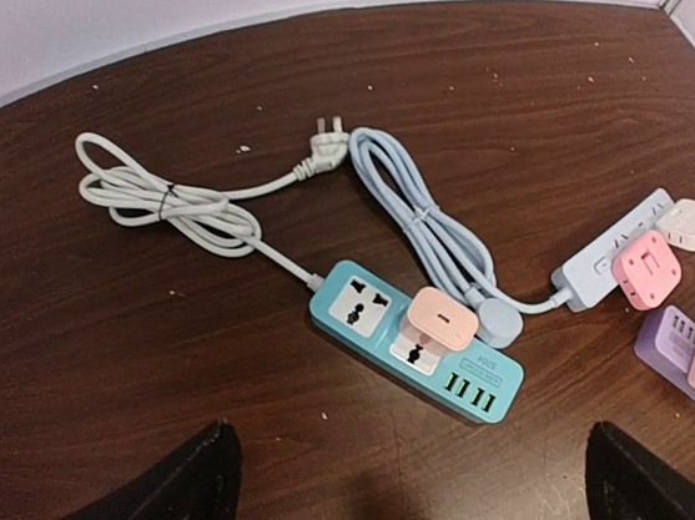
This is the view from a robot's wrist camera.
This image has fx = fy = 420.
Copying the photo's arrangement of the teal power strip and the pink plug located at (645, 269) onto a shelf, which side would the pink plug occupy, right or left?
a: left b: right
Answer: b: right
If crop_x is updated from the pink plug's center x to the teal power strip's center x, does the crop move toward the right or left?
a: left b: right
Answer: a: left
